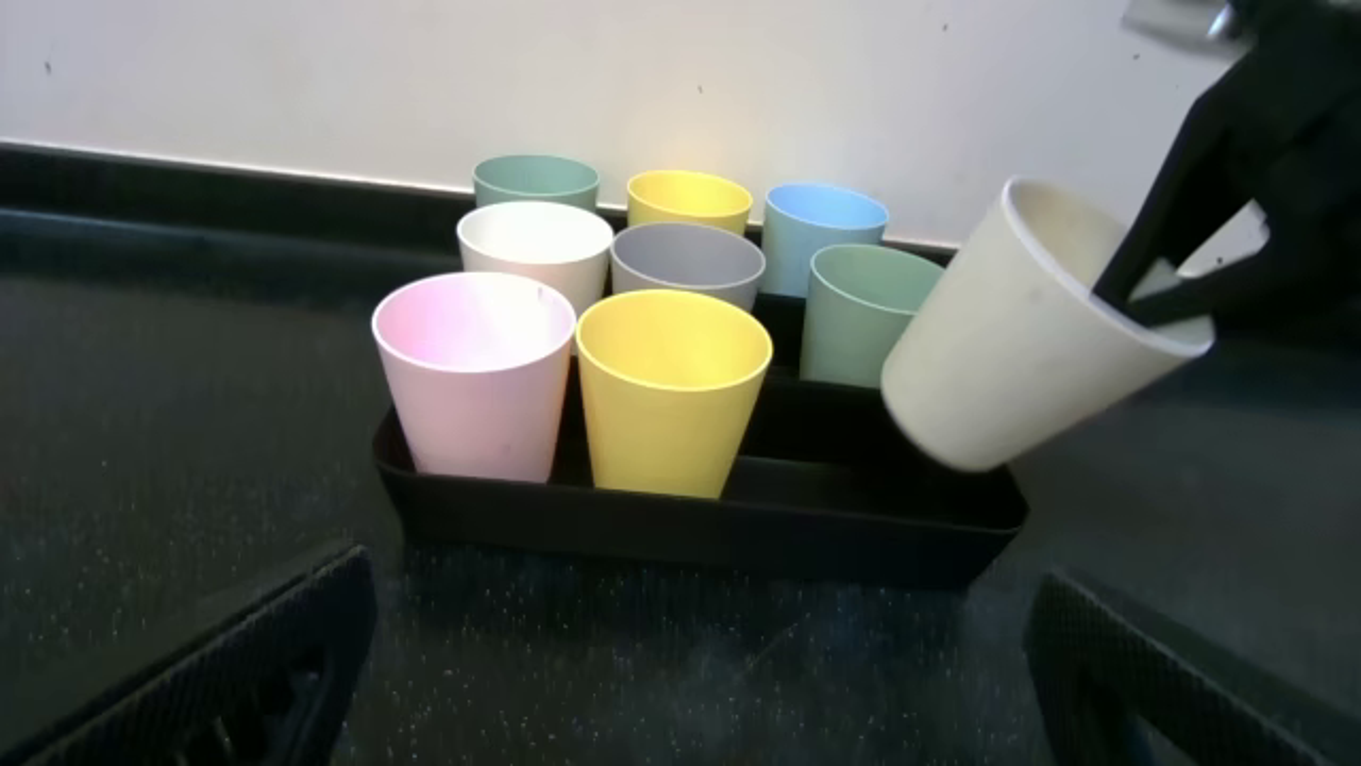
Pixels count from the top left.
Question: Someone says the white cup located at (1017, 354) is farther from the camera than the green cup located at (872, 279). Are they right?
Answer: No

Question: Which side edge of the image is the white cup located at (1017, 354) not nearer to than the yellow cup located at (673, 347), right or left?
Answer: Left

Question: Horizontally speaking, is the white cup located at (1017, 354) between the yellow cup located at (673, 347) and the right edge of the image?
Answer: Yes

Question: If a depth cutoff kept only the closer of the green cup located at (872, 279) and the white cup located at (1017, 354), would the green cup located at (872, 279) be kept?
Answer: No

